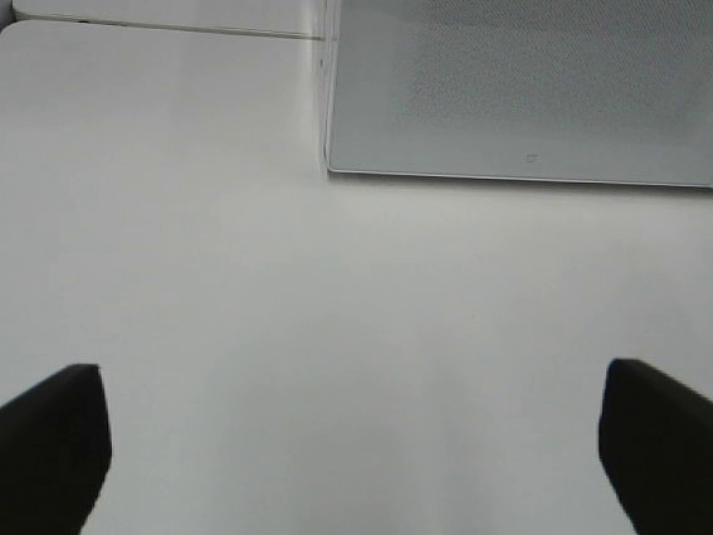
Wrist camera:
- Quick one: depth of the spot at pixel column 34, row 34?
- Looks like 617 mm.
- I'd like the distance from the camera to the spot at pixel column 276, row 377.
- It's 392 mm away.
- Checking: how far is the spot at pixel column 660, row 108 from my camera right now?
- It's 460 mm away.
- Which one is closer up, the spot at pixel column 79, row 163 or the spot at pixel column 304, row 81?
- The spot at pixel column 79, row 163.
